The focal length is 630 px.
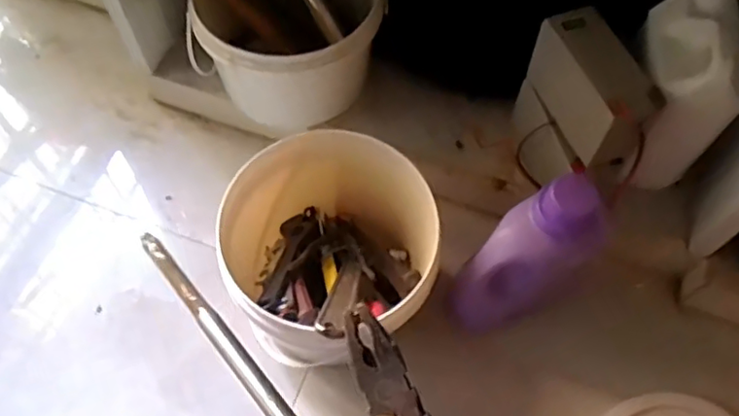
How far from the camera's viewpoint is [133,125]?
951mm

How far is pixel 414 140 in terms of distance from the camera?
83.4 cm

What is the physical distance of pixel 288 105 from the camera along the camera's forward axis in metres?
0.785

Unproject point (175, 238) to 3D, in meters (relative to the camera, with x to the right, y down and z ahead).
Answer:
(-0.264, 0.042, 0.855)

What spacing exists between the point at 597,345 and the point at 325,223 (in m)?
0.366

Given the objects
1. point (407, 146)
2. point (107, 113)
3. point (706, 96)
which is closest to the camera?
point (706, 96)

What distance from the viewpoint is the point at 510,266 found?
655mm

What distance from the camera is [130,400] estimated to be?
30.49 inches

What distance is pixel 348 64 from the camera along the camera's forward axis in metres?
0.785

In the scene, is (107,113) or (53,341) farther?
(107,113)

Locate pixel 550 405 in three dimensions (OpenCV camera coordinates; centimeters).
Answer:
(21.4, 23.3, 74.0)

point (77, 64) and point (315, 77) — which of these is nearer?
point (315, 77)

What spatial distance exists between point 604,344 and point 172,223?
1.930 ft

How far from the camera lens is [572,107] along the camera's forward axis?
69.7 centimetres

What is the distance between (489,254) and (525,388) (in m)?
0.194

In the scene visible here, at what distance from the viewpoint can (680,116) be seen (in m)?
0.664

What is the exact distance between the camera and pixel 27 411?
74.2cm

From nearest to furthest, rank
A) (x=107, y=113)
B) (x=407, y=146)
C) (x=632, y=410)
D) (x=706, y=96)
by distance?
(x=706, y=96) → (x=632, y=410) → (x=407, y=146) → (x=107, y=113)

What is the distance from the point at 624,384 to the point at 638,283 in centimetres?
14.6

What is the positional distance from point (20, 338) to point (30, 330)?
0.046ft

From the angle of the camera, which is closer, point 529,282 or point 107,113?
point 529,282

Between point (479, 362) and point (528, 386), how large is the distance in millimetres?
64

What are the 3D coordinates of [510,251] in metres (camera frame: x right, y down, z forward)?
(0.145, 0.045, 0.646)
